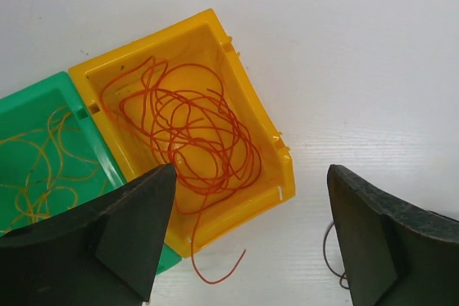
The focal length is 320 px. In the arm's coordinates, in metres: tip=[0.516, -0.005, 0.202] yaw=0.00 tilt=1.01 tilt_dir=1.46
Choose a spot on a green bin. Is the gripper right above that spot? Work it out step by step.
Green bin: at (48, 93)
Where the gripper would land: (227, 169)
Gap right in the picture ~ -0.136 m
Gap up in the picture ~ 0.056 m
Picture right, in the arm's axes = (cos(yaw), sin(yaw)) = (cos(0.00), sin(0.00)) = (1.000, 0.000)
Picture up, in the arm's axes = (-sin(yaw), cos(yaw)) = (0.000, 1.000)
Move = gap right * picture right + gap up * picture up = -0.136 * (1.000, 0.000) + 0.056 * (0.000, 1.000) = (-0.136, 0.056) m
Goal = tip + move = (0.516, -0.005) + (-0.136, 0.056) = (0.380, 0.051) m
Length of the move = sqrt((-0.136)**2 + 0.056**2) = 0.147 m
Lined up (within 0.02 m)? 0.147 >= 0.02, so no
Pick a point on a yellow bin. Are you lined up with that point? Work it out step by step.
Yellow bin: at (261, 118)
Where the gripper would land: (227, 169)
Gap right in the picture ~ 0.023 m
Gap up in the picture ~ 0.041 m
Picture right, in the arm's axes = (cos(yaw), sin(yaw)) = (cos(0.00), sin(0.00)) = (1.000, 0.000)
Picture up, in the arm's axes = (-sin(yaw), cos(yaw)) = (0.000, 1.000)
Move = gap right * picture right + gap up * picture up = 0.023 * (1.000, 0.000) + 0.041 * (0.000, 1.000) = (0.023, 0.041) m
Goal = tip + move = (0.516, -0.005) + (0.023, 0.041) = (0.539, 0.036) m
Length of the move = sqrt(0.023**2 + 0.041**2) = 0.047 m
Lined up (within 0.02 m)? 0.047 >= 0.02, so no
